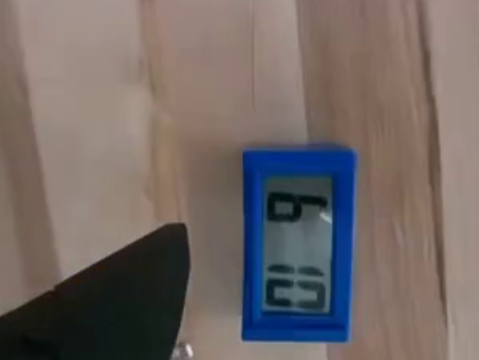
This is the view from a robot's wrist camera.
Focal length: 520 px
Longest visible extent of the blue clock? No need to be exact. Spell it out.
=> sixty-four millimetres
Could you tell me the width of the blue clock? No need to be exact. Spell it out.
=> thirty-six millimetres
